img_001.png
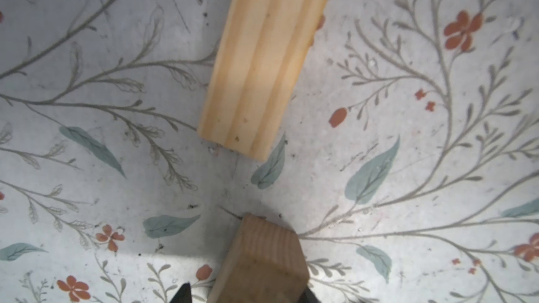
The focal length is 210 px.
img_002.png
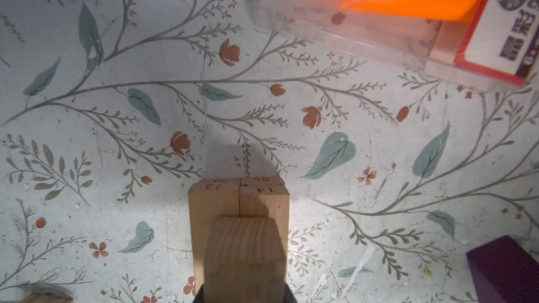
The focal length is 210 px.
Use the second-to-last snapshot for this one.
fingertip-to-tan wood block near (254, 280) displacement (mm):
right: 5 / up: 18 / back: 6
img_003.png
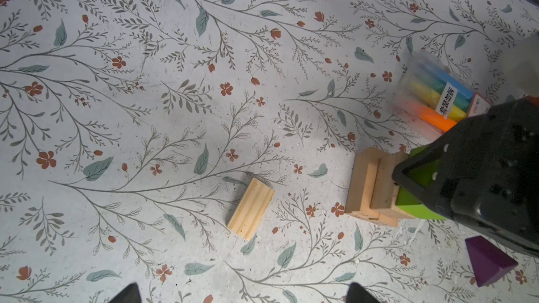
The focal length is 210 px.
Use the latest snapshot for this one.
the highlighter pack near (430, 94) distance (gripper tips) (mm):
358
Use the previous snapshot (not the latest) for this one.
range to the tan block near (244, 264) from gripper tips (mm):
32
